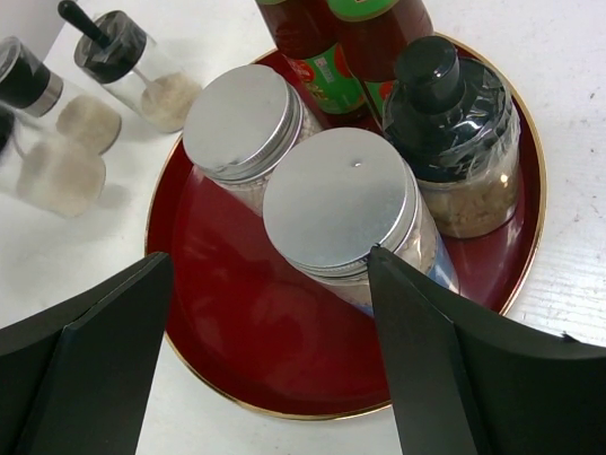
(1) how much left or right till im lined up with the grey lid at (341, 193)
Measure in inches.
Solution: 1.0 inches to the right
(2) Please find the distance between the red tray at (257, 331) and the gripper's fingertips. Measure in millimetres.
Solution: 187 millimetres
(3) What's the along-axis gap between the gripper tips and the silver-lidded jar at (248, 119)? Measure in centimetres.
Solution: 7.3 centimetres
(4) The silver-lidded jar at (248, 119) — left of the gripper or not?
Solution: yes
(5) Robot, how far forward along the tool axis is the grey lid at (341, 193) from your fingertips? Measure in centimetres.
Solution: 2.5 centimetres
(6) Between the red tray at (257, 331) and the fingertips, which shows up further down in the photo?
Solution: the red tray at (257, 331)
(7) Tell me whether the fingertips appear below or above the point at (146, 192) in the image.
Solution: below
